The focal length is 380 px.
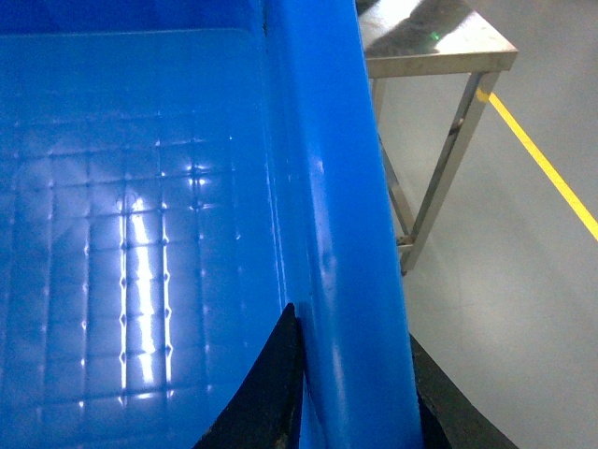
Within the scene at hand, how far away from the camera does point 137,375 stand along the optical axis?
8.00 inches

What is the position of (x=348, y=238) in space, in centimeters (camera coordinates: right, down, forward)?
(0.8, 0.1, 6.8)

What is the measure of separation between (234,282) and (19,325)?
121mm

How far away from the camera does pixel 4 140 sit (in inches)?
9.04

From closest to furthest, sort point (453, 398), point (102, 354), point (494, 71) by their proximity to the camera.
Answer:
point (453, 398), point (102, 354), point (494, 71)

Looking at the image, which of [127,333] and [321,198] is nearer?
[321,198]

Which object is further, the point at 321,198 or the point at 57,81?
the point at 57,81

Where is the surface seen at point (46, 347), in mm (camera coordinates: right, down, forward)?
(-143, 63, 204)

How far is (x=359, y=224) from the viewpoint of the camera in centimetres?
6.9

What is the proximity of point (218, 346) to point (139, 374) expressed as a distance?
0.04m

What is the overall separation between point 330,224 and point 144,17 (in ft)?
0.83

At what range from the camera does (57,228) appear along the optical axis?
22.0cm

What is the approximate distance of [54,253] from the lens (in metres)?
0.22

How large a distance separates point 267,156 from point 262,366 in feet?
0.60

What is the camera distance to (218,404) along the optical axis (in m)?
0.20

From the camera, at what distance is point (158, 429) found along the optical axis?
0.20 m

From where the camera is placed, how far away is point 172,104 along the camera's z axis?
243 millimetres
